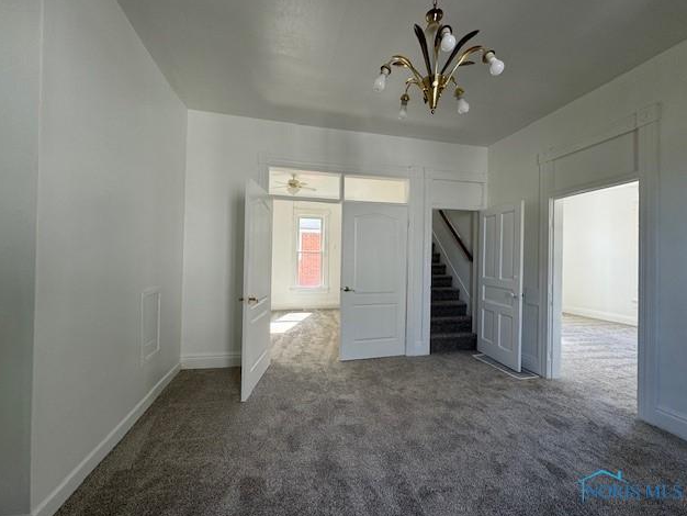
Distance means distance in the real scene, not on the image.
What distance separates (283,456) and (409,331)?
237 cm

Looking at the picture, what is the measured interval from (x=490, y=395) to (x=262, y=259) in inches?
103

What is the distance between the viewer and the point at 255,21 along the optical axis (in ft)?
6.39

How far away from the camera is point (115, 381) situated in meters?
1.92

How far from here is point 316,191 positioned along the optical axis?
636 centimetres

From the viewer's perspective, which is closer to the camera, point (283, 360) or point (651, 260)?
point (651, 260)

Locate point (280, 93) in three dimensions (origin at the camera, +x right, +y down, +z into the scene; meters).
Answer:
(-0.63, -1.64, 2.81)

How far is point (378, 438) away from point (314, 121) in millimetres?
3280

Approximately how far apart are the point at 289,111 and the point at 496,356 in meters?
3.88

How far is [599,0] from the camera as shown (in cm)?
171

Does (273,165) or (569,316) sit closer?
(273,165)

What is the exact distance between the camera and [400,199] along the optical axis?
4.26m

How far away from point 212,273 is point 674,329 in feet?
13.8

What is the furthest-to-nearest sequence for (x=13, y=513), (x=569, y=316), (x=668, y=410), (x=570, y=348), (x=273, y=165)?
(x=569, y=316) > (x=570, y=348) > (x=273, y=165) > (x=668, y=410) > (x=13, y=513)

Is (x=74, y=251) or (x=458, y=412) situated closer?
(x=74, y=251)

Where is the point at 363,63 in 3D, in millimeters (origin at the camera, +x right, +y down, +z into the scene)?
(171, -1625, 2346)

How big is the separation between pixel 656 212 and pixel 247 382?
3.66 metres

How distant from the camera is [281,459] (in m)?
1.80

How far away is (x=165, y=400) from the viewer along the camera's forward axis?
2.52m

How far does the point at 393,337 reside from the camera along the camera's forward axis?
148 inches

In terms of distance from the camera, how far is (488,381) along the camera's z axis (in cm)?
298

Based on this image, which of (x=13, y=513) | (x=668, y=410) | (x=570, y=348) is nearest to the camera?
(x=13, y=513)

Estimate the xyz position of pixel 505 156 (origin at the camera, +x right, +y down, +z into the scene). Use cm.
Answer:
(217, -136, 375)
